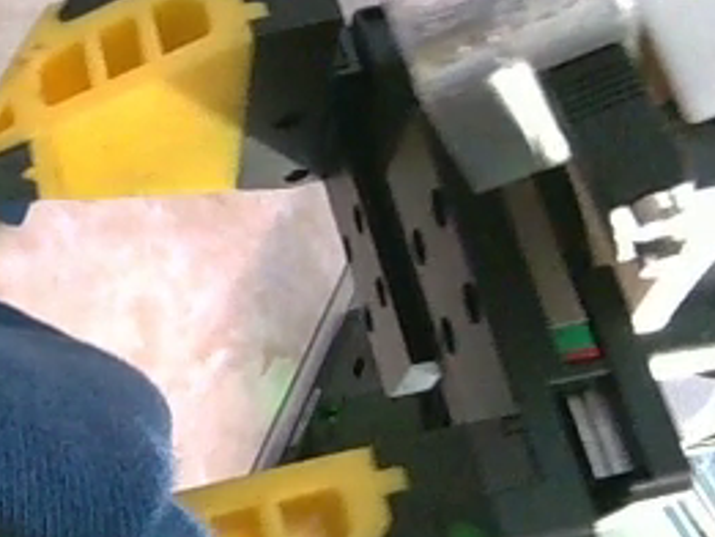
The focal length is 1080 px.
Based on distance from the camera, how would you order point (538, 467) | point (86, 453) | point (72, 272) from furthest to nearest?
point (72, 272), point (538, 467), point (86, 453)

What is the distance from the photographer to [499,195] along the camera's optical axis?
6.66 inches

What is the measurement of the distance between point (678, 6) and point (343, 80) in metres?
0.092

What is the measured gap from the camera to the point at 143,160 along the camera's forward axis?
205 millimetres

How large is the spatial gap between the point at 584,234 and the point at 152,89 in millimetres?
75

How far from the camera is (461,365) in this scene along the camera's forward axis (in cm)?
17.3

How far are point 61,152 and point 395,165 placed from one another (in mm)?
60

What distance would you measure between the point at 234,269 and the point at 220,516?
1.228 feet

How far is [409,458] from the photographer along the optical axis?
157 mm

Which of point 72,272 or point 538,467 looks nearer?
point 538,467

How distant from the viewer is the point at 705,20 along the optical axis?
12.0 centimetres

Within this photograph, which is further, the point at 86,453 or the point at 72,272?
the point at 72,272

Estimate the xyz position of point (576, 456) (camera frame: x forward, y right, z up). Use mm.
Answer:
(161, 30, -26)

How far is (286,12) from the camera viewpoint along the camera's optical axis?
0.602ft

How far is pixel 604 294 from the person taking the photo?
0.166 metres

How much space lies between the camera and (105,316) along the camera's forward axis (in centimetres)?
43.8

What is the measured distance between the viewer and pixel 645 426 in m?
0.160

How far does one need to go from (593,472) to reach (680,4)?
6.9cm

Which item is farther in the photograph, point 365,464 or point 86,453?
point 365,464

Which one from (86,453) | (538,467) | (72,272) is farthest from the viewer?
(72,272)

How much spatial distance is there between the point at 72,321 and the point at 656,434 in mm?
303

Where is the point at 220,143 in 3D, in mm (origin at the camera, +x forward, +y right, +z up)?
(209, -27, 24)

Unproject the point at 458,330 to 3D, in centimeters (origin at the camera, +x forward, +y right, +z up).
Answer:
(17.2, 1.5, -0.9)
